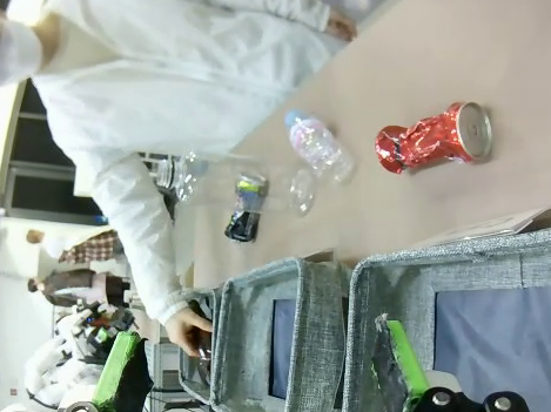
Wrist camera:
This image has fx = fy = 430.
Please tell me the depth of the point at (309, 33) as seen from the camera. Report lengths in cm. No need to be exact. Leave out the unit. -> 83
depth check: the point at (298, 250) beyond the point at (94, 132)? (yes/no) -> No
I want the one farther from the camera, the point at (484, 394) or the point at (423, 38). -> point at (423, 38)
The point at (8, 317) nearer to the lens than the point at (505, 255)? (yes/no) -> No
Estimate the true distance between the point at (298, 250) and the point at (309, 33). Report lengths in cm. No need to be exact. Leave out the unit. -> 46
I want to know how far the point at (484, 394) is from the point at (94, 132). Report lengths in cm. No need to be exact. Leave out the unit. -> 83
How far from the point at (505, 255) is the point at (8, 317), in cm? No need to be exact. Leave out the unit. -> 552
